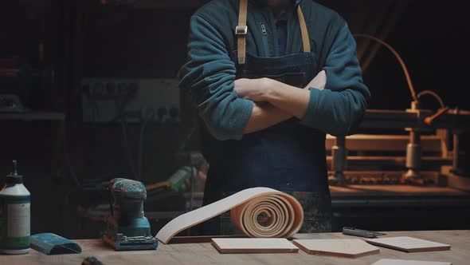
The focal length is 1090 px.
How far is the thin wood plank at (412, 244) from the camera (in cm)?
266.3
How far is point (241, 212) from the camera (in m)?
2.727
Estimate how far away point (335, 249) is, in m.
2.598
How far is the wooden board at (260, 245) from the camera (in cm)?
258.6
